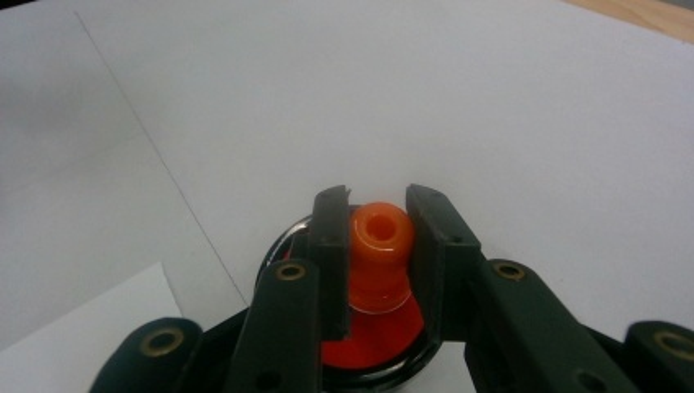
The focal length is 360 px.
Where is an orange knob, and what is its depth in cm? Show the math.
Pixel: (382, 230)
Opposite edges: (380, 312), (382, 204)
Span in the image = sqrt((382 - 380)^2 + (312 - 204)^2) = 108 px
Physical span ≈ 2.9 cm
Distance from the camera = focal length * physical span / span in the image = 360 * 2.9 / 108 = 9.7 cm
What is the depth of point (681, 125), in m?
0.18
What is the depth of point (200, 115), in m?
0.21
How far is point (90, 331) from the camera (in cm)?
13.3
